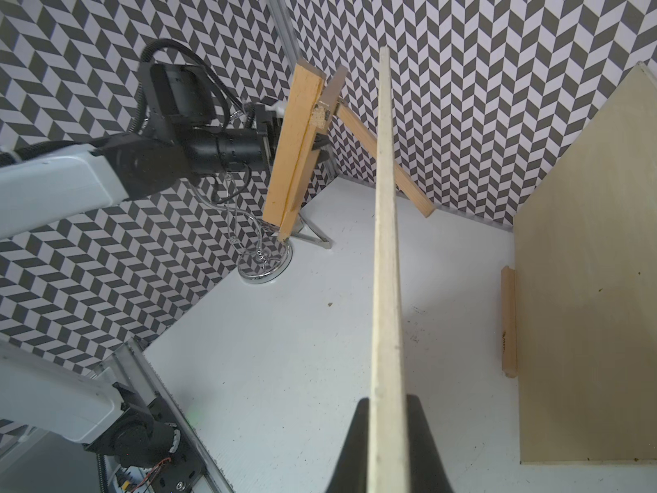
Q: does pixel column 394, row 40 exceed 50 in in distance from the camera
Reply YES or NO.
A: NO
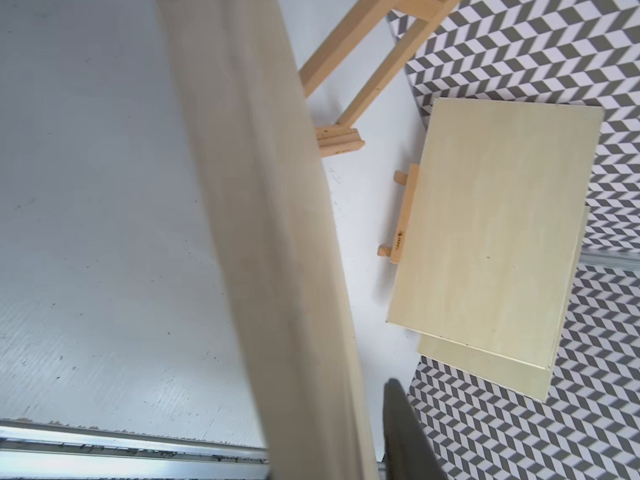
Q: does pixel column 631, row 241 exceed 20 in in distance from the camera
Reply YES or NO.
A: YES
